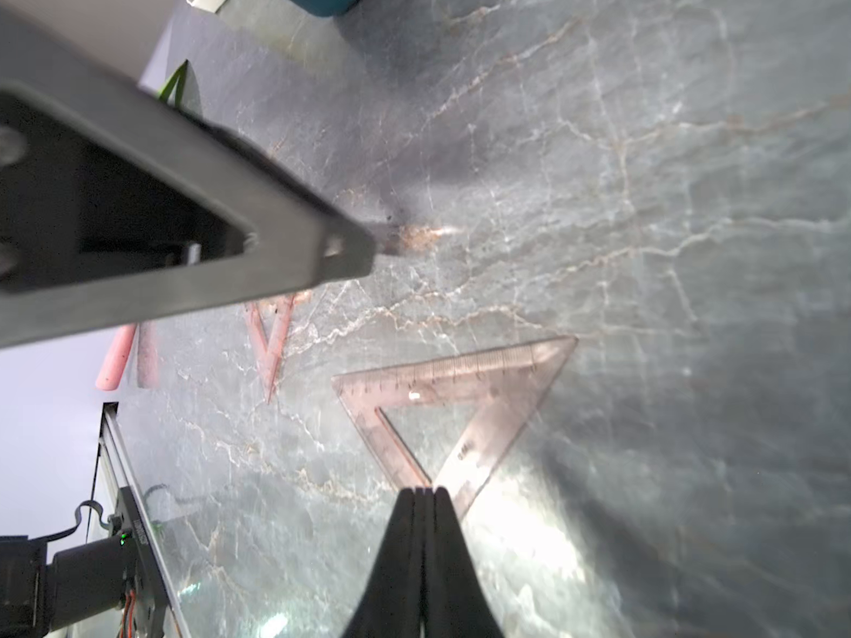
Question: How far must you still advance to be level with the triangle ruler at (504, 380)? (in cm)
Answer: 3.5

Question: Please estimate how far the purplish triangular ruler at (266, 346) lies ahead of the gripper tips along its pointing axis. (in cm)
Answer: 13.4

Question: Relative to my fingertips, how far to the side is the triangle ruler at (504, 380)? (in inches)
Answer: 1.1 to the right

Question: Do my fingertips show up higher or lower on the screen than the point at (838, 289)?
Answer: lower

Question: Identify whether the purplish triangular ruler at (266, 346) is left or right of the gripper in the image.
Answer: left

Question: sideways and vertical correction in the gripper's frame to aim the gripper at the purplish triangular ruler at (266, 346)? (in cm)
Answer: 9.9 to the left and 3.8 down

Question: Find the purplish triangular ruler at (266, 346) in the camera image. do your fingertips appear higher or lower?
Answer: lower

